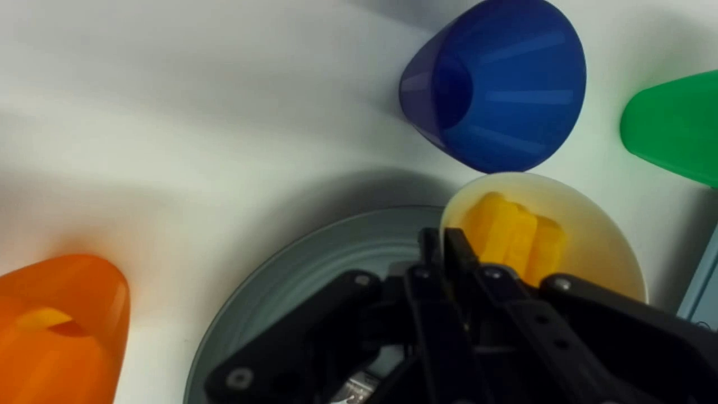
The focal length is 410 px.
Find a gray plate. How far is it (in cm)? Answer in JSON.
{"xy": [246, 320], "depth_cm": 23.7}
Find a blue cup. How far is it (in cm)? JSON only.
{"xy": [505, 92], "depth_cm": 22.0}
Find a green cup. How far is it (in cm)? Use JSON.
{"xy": [676, 129], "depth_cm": 25.1}
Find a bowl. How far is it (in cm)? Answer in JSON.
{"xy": [606, 242], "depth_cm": 17.8}
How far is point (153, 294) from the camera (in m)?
0.25
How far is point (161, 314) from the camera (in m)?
0.25
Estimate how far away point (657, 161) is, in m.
0.28
